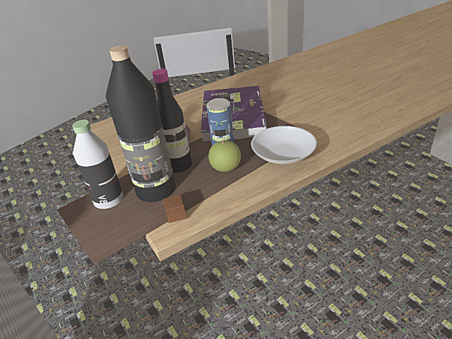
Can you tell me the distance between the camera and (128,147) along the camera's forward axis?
2.364ft

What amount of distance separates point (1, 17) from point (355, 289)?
9.107ft

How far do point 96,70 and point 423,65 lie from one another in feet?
9.027

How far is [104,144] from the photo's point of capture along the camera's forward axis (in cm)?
74.5

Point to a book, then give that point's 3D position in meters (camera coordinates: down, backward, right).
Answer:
(241,111), at (-0.153, -1.014, 0.040)

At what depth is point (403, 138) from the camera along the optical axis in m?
2.543

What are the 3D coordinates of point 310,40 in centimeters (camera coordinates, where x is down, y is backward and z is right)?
(-122.0, -360.3, 79.9)

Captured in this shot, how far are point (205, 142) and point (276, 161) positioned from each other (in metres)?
0.222

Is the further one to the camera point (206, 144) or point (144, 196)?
point (206, 144)

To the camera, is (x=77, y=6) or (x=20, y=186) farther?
(x=77, y=6)

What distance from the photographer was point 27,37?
9.068ft

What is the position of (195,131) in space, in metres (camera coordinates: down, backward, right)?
(-0.103, -1.021, -0.082)

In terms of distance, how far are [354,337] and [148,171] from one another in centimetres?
118.9

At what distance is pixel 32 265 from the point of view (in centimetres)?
195.4

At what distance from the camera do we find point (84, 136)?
28.07 inches

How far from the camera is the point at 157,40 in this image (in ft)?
6.658

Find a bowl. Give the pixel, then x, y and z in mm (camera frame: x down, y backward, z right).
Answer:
(283,144), at (-60, -916, 139)

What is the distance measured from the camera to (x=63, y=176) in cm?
257.1

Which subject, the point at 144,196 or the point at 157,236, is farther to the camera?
the point at 144,196
